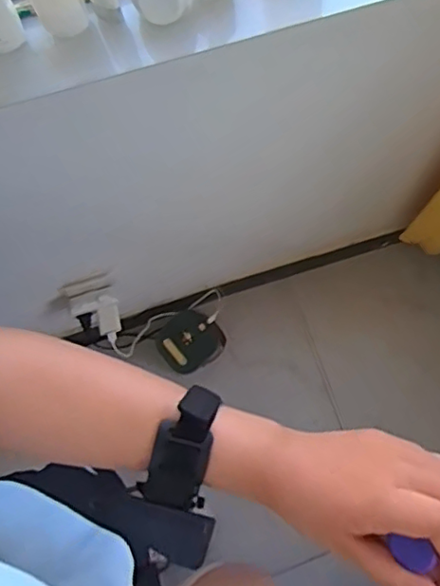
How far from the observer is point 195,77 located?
1.830ft

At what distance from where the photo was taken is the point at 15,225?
851 mm

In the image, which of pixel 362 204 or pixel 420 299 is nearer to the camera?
pixel 362 204

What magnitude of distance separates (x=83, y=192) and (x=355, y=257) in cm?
82.2

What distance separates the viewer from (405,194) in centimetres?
102.3

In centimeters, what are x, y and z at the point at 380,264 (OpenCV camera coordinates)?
(41.1, -7.6, 142.1)

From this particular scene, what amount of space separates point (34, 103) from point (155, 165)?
270mm

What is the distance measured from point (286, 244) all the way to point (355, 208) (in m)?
0.187

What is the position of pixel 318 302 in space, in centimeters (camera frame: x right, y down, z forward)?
(25.2, 1.9, 145.4)

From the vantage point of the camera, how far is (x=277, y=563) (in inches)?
52.47

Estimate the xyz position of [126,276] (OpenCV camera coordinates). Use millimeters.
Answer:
(-175, -39, 1096)

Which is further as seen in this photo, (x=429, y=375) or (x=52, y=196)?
(x=429, y=375)

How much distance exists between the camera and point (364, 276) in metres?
1.431

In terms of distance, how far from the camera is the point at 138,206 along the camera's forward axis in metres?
0.885

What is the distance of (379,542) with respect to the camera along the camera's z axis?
0.354 m

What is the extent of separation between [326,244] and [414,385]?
0.424 m

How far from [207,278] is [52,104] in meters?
0.767

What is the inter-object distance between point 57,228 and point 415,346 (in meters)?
0.934

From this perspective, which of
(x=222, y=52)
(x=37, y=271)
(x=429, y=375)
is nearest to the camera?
(x=222, y=52)

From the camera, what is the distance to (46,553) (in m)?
0.467

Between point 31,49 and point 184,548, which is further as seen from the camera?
point 31,49

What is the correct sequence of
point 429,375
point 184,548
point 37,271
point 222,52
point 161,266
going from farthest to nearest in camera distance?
1. point 429,375
2. point 161,266
3. point 37,271
4. point 222,52
5. point 184,548

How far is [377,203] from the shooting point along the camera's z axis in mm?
1045
